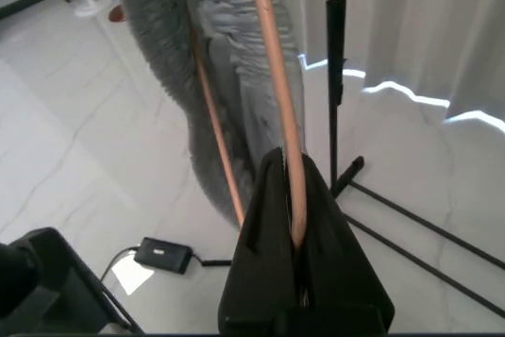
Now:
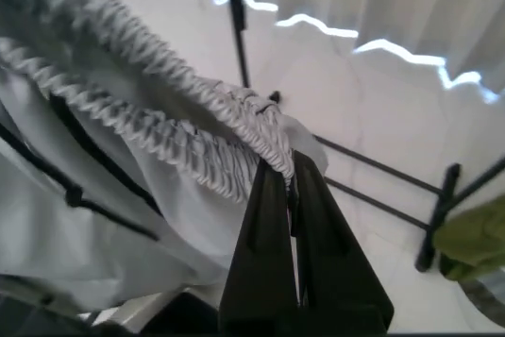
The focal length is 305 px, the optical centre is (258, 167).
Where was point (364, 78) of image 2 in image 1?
[456, 150]
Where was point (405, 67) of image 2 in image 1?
[504, 140]
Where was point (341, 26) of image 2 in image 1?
[431, 95]
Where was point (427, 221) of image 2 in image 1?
out of view
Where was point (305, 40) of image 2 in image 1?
[392, 106]
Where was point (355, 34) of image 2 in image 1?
[447, 103]
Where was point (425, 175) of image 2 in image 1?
out of view
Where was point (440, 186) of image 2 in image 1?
out of view
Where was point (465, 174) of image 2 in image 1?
out of view
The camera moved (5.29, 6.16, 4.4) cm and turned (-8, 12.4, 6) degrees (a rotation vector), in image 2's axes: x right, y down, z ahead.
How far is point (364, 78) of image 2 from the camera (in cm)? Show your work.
Same point in image 1: (456, 150)
Lens distortion: small
With the camera's turn undone = (456, 150) rotated by (8, -12.4, -6) degrees = (371, 95)
Parallax in y = 95 - 78 = 17 px
Pixels from centre = 95 - 167 = -72 px
Depth = (focal length · move down - pixels from centre · move ahead) / parallax = (305 · 6.16 - (-72) · 4.4) / 17 = (1878.8 - (-316.8)) / 17 = 2195.6 / 17 = 129.2 cm
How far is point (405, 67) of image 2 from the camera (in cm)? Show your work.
Same point in image 1: (504, 140)
Lens distortion: too large to triangulate
Estimated depth ≈ 128.3 cm
